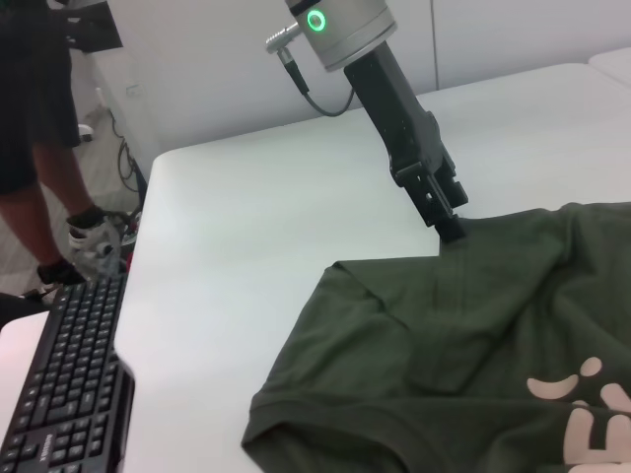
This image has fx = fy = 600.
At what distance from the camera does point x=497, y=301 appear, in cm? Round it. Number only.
44
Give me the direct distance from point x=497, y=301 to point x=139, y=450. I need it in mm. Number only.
266
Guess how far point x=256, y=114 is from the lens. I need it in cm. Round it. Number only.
79
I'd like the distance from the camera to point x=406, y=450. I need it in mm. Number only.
339
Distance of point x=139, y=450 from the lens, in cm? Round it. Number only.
39
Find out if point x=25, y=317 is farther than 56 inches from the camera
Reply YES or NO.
NO
